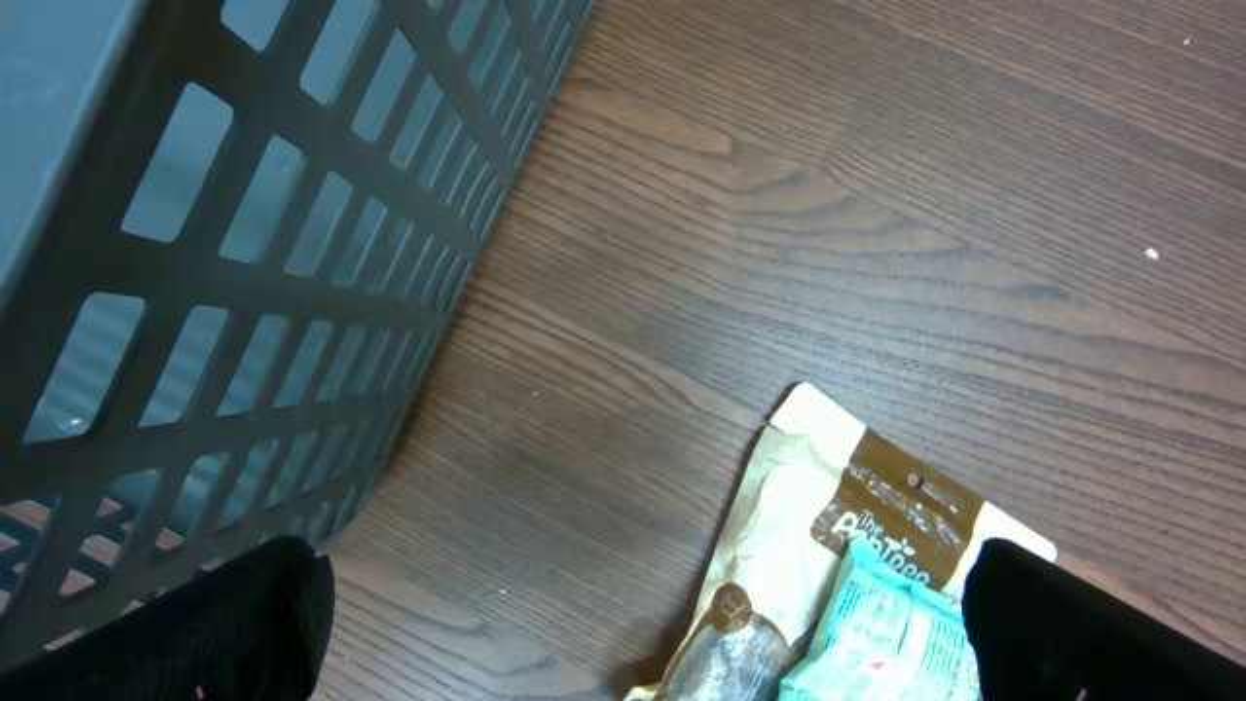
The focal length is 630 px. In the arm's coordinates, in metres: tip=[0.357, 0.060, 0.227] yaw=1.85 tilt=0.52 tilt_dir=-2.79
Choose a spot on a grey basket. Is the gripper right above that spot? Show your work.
Grey basket: at (209, 407)
Going straight down, the gripper lands at: (644, 445)
Error right in the picture ≈ -0.103 m
Error up in the picture ≈ 0.023 m
Picture right, in the arm's axes = (cos(yaw), sin(yaw)) = (cos(1.85), sin(1.85)) = (-0.276, 0.961)
Picture up, in the arm's axes = (-sin(yaw), cos(yaw)) = (-0.961, -0.276)
Move = error right × picture right + error up × picture up = -0.103 × (-0.276, 0.961) + 0.023 × (-0.961, -0.276) = (0.006, -0.105) m
Target = tip + move = (0.357, 0.060) + (0.006, -0.105) = (0.363, -0.045) m
Length of the move = √(0.006² + (-0.105)²) = 0.105 m
Lined up (within 0.02 m)? 0.105 ≥ 0.02, so no
